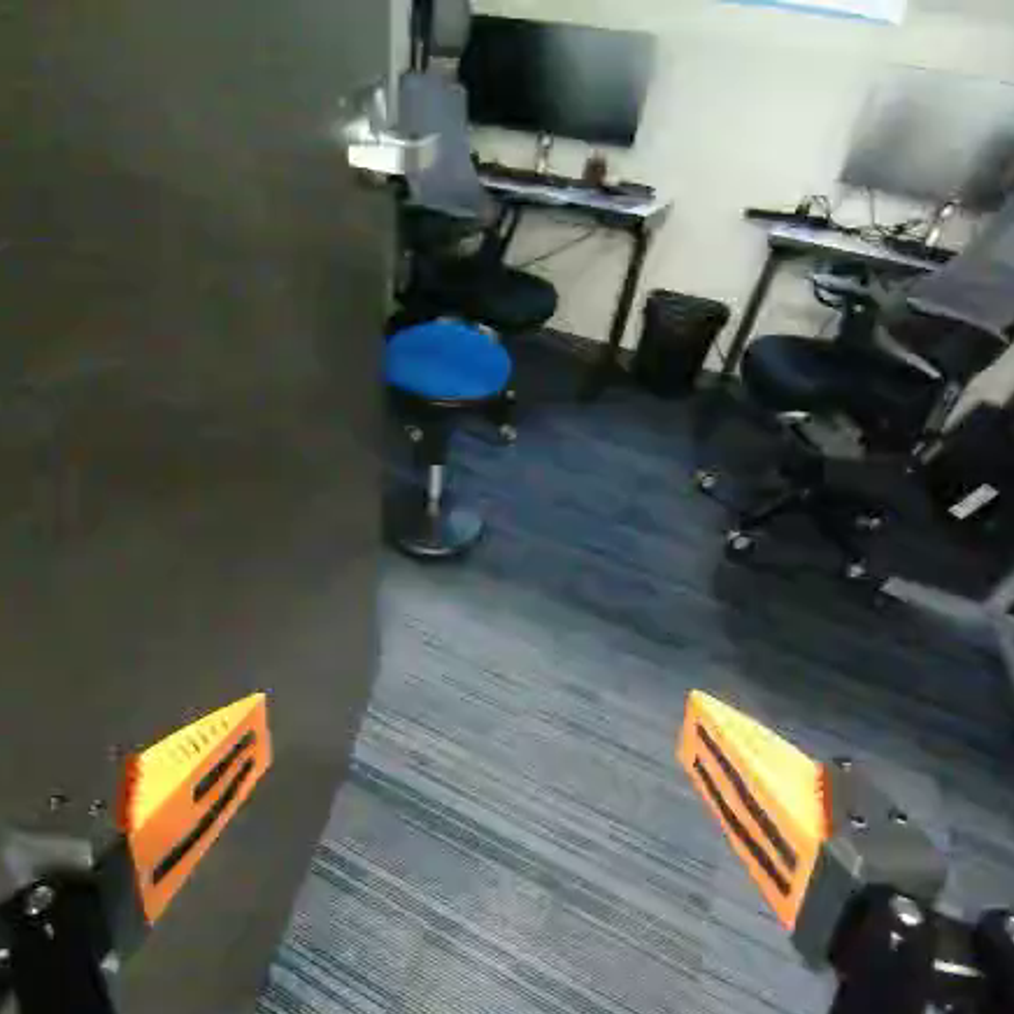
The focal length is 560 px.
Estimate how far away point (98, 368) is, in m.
0.28
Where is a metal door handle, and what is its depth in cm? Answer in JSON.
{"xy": [387, 154], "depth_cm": 51.0}
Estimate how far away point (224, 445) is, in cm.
41.1
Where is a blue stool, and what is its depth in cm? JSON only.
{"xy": [447, 363], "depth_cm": 130.7}
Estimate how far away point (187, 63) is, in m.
0.29
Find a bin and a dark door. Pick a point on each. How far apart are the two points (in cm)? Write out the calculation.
Bin: at (680, 338), depth ≈ 251.1 cm
Dark door: at (47, 347), depth ≈ 24.6 cm
Offset across the image ≈ 153.2 cm
Depth offset = 251.1 - 24.6 = 226.5 cm
Distance = sqrt(offset across the image^2 + depth offset^2) = sqrt(153.2^2 + 226.5^2) = 273.4 cm
